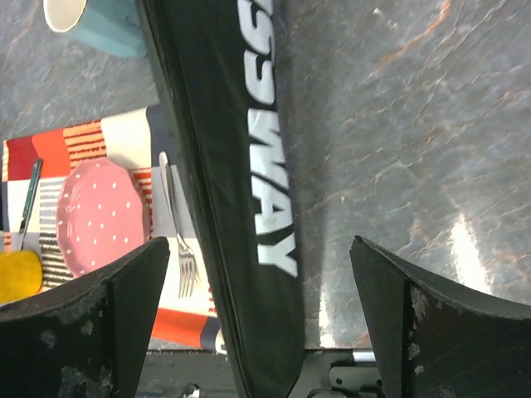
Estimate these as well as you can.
How much lateral travel brings the tool tip in line with the bag at column 241, row 166?
1.5 cm left
how far is the bag at column 241, row 166 in front of gripper along the direction its pointing
A: 10.5 cm B: 20.9 cm C: 41.6 cm D: 82.7 cm
A: 10.5 cm
